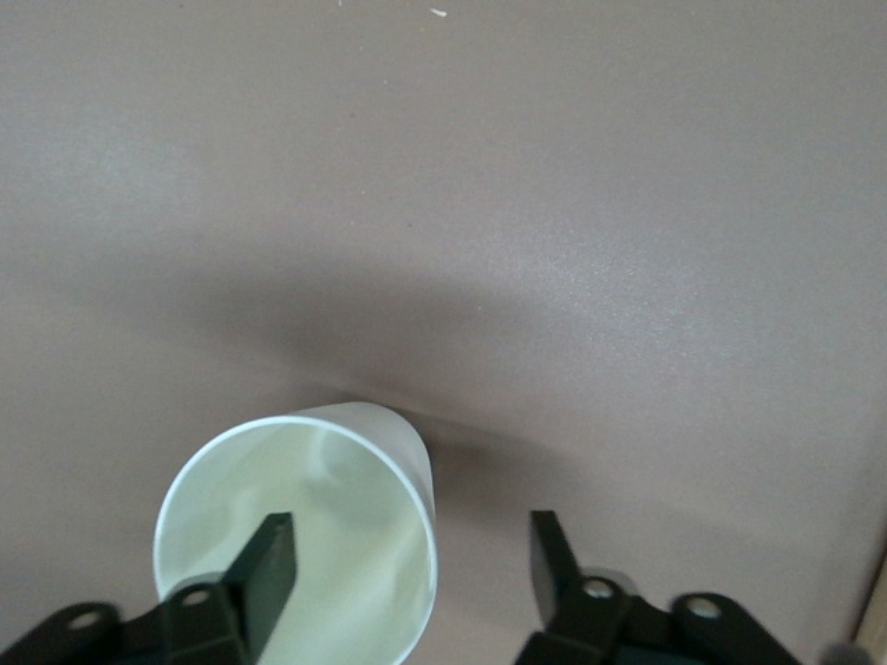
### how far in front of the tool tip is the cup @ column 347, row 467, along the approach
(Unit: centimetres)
Close to 5.4 centimetres.

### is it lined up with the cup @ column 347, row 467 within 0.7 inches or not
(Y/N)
N

